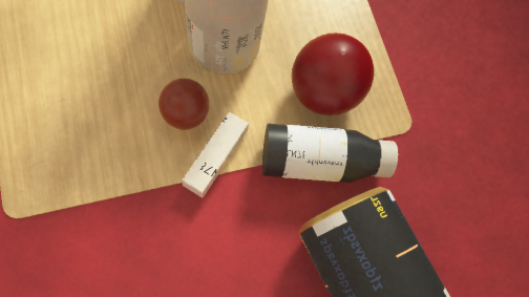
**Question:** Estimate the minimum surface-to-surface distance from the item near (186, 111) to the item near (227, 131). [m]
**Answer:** 0.013m

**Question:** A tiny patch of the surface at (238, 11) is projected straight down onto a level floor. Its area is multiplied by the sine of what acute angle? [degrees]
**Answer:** 0°

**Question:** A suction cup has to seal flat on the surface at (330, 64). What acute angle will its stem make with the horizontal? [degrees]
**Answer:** 67°

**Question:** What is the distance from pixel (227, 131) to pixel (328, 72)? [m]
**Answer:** 0.093m

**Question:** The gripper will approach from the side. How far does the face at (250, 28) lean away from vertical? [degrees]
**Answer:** 0°

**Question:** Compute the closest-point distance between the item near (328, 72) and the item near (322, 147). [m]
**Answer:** 0.012m

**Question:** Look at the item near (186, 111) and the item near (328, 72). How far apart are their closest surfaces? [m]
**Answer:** 0.071m

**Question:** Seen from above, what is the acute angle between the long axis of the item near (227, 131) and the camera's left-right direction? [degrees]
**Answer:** 59°

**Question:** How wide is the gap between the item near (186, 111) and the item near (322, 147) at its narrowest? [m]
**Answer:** 0.050m

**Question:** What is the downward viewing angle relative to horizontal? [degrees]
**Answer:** 69°

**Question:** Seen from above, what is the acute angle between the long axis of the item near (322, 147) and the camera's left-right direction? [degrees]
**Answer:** 3°

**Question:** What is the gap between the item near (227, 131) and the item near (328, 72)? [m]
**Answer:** 0.046m

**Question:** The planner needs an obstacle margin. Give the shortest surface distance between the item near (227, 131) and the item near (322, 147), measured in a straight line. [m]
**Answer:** 0.015m

